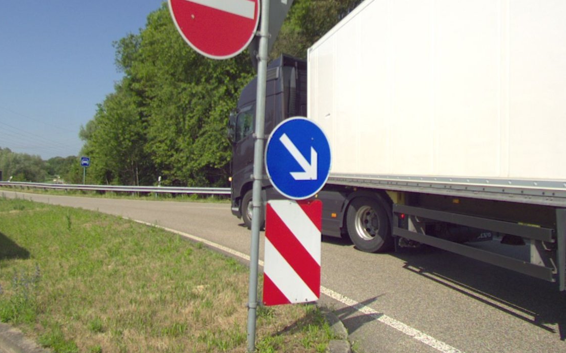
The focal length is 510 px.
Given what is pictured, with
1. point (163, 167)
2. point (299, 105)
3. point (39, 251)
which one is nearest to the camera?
point (39, 251)

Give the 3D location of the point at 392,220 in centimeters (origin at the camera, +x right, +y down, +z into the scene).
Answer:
(182, 71, 870)

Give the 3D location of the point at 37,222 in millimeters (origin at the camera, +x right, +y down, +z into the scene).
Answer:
(-6401, 1171, 12724)

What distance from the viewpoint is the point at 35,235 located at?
1012 cm

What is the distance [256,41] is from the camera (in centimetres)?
358

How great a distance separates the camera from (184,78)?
37.2 m

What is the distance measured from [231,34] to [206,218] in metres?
12.2

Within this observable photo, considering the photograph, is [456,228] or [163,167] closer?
[456,228]

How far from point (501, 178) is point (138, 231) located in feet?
24.4

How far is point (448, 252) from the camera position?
693 cm

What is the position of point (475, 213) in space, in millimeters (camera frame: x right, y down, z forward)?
(2528, 472, 6955)

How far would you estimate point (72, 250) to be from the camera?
8431mm

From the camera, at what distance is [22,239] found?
29.8ft

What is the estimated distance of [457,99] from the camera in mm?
5751

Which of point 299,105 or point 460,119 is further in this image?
point 299,105

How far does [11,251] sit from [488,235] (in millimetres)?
7582

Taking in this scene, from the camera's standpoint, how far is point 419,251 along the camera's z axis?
795 centimetres

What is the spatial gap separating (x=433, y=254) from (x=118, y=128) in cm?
3391

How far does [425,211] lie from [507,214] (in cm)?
229

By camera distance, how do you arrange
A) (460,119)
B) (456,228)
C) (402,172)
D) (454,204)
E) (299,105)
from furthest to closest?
(299,105) > (402,172) > (454,204) > (456,228) > (460,119)

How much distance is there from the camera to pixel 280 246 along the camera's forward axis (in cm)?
955

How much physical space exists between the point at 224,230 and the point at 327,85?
14.1 ft
